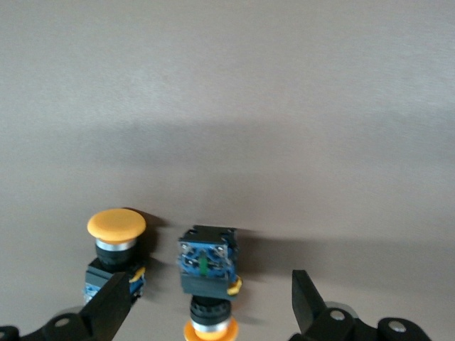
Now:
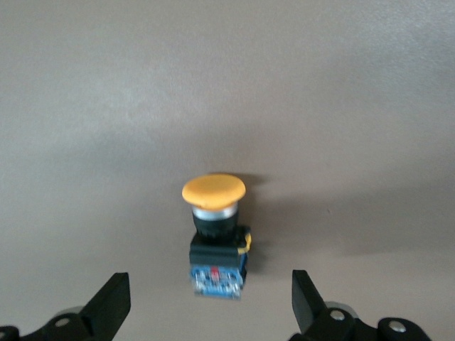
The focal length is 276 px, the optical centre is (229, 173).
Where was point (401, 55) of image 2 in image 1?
[287, 153]
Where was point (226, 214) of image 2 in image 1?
[121, 248]
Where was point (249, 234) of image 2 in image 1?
[143, 267]
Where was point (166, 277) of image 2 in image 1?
[75, 284]
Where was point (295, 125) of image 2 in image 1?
[197, 186]
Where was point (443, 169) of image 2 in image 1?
[309, 255]
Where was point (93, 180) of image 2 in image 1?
[29, 186]
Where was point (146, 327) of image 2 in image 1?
hidden
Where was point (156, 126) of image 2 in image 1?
[88, 156]
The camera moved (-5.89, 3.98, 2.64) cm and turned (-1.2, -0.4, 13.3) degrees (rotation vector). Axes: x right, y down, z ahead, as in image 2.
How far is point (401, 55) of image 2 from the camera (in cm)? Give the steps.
Match in image 1: (287, 153)
Lens distortion: small
Without the rotation = (287, 153) rotated by (1.2, 0.4, -13.3) degrees = (282, 134)
Disparity in x = 282 - 401 = -119 px
Pixels from centre = 282 - 229 = 53 px
Depth = (focal length * move right - pixels from centre * move ahead) / disparity = (276 * (-5.89) - 53 * 2.64) / (-119) = (-1625.64 - 139.92) / (-119) = -1765.56 / (-119) = 14.8 cm
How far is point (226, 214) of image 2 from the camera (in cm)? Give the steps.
Match in image 1: (121, 248)
Lens distortion: small
Without the rotation = (121, 248) rotated by (1.2, 0.4, -13.3) degrees = (143, 264)
Disparity in x = 143 - 226 = -83 px
Pixels from centre = 143 - 229 = -86 px
Depth = (focal length * move right - pixels from centre * move ahead) / disparity = (276 * (-5.89) - (-86) * 2.64) / (-83) = (-1625.64 - (-227.04)) / (-83) = -1398.6 / (-83) = 16.9 cm
